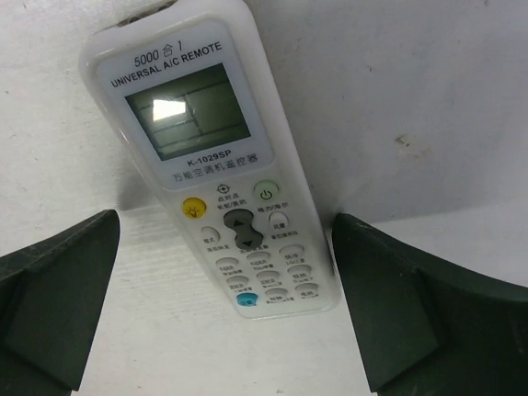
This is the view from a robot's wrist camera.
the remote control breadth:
4.8 centimetres.
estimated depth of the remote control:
9.5 centimetres.
